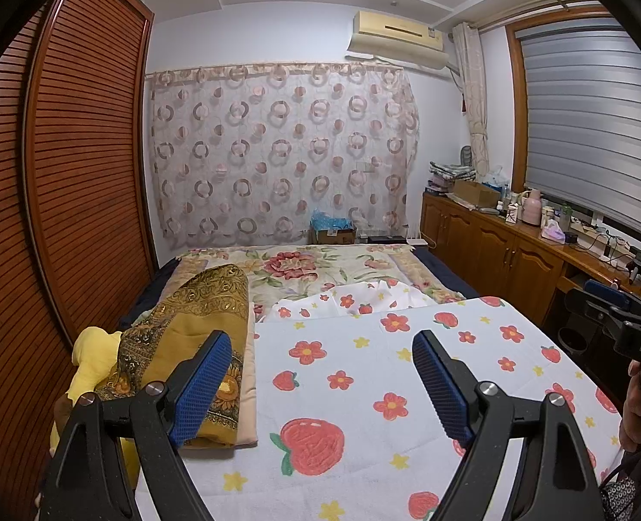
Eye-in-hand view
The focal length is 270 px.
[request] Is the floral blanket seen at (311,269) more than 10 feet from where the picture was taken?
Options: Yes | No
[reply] No
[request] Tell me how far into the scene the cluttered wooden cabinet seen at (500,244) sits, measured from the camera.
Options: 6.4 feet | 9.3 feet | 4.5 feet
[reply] 4.5 feet
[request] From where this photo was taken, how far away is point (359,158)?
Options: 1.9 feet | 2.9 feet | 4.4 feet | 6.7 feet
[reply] 6.7 feet
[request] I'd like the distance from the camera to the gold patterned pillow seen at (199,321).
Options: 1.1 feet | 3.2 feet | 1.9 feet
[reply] 1.1 feet
